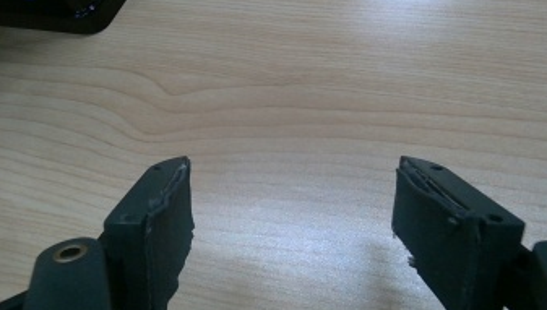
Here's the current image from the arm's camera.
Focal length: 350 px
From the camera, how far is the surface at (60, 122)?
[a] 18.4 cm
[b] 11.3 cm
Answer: a
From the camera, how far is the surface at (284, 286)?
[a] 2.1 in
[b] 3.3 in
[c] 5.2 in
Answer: c
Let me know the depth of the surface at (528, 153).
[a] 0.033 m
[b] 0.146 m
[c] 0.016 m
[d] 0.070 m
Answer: b
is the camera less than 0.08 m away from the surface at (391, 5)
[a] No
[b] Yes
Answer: a
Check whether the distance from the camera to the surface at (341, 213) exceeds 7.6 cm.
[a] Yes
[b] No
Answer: a
